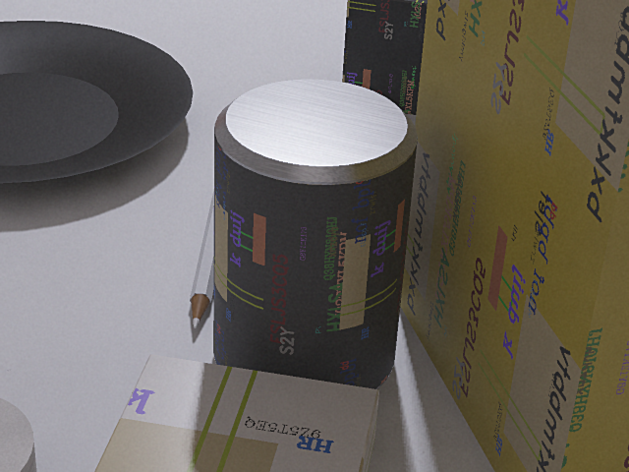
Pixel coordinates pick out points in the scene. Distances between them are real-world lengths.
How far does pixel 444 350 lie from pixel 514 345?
70mm

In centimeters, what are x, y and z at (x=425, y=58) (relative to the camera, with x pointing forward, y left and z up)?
(49.9, -4.2, 6.8)

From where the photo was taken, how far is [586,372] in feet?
1.318

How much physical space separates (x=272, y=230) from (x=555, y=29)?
12.5 cm

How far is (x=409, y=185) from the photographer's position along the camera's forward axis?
470 mm

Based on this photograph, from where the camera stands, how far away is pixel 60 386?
50.9 cm

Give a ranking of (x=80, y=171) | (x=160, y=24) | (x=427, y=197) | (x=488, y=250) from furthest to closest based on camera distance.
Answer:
(x=160, y=24) > (x=80, y=171) > (x=427, y=197) > (x=488, y=250)

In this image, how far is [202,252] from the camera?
1.896 feet

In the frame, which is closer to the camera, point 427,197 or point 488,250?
point 488,250

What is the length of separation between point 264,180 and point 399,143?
0.051m

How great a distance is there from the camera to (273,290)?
47.0 centimetres

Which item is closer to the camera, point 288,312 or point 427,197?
point 288,312

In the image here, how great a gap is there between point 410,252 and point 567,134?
0.160 meters

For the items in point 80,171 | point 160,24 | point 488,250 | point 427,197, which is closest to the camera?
point 488,250

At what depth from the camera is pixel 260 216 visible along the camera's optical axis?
45.6 centimetres

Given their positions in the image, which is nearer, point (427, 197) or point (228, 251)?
point (228, 251)

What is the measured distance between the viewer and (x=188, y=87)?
690 mm

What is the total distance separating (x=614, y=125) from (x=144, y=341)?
243mm

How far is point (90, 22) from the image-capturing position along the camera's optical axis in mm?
795

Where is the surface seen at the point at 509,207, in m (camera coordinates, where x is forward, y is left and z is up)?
(0.439, -0.066, 0.009)

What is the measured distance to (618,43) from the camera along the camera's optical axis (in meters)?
0.355

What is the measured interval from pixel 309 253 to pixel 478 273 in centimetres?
6.4

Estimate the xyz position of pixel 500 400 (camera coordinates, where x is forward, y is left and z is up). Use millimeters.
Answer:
(466, -67, -59)
